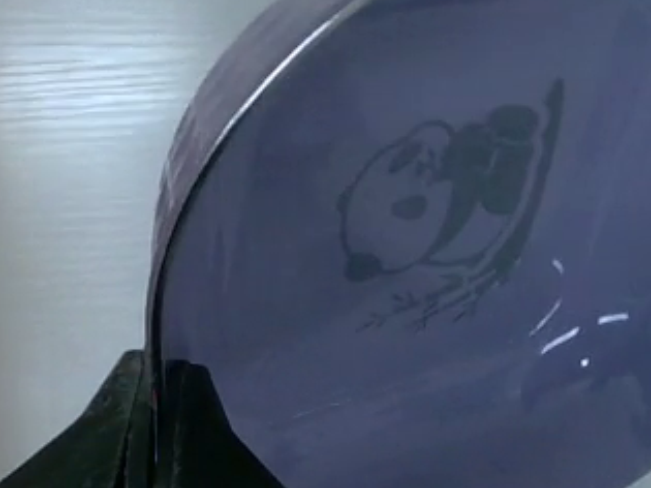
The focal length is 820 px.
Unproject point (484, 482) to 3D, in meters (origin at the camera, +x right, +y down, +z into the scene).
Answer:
(0.039, 0.060, 0.207)

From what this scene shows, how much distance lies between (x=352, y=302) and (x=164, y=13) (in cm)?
18.6

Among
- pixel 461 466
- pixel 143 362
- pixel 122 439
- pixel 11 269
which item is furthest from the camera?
pixel 11 269

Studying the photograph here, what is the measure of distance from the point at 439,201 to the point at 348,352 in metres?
0.043

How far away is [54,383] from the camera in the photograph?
362mm

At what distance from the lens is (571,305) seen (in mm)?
222

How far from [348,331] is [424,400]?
28mm

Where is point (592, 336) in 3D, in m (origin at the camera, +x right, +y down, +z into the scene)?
(0.068, 0.024, 0.223)

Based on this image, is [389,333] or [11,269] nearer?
[389,333]

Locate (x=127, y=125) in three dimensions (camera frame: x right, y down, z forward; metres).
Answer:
(-0.085, -0.051, 0.342)

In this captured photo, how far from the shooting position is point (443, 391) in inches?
8.38

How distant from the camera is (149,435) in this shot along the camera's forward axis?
0.100 metres

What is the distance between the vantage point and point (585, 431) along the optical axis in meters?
0.216

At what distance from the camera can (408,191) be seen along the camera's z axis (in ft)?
0.664

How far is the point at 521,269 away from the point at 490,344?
0.021 metres

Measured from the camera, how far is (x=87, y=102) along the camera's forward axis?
33.7cm

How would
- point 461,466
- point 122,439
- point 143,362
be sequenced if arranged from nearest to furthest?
point 122,439 < point 143,362 < point 461,466

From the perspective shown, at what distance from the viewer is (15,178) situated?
1.114 ft

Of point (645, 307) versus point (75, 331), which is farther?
point (75, 331)

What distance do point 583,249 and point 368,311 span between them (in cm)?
5.9

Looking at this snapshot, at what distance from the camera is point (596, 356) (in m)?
0.222

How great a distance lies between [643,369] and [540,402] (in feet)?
0.094
